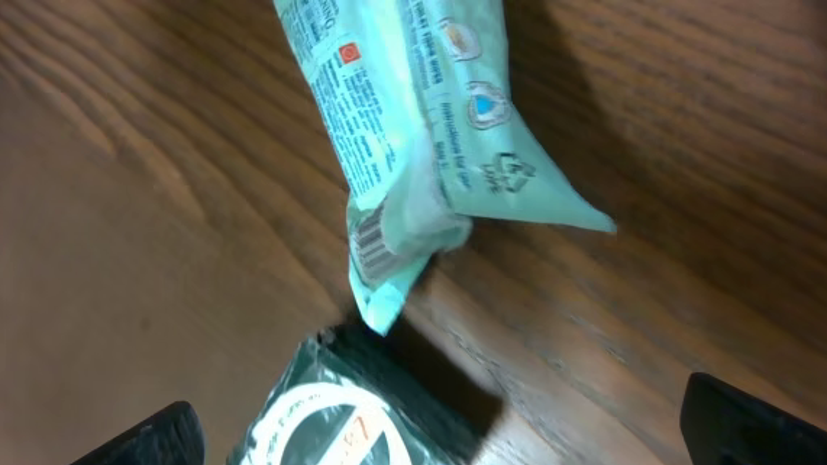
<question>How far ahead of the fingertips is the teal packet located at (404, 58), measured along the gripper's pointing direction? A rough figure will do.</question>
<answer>0.06 m.</answer>
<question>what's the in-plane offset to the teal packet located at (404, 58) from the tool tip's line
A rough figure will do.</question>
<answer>Left 0.01 m and up 0.07 m.</answer>
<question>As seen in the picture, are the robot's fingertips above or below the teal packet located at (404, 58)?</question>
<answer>Below.</answer>
